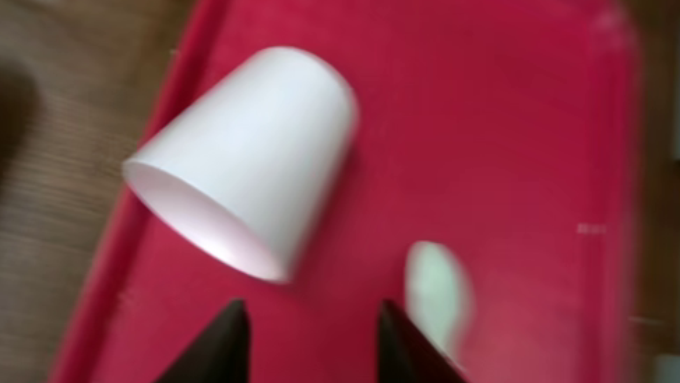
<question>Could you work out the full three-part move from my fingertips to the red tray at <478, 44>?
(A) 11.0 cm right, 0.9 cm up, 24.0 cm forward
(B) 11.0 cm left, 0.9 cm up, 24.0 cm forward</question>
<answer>(A) 11.0 cm right, 0.9 cm up, 24.0 cm forward</answer>
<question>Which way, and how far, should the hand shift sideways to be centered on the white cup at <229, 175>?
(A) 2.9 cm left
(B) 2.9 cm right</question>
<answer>(A) 2.9 cm left</answer>
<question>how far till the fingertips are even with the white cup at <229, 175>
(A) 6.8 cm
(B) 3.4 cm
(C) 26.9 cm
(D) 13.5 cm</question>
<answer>(A) 6.8 cm</answer>
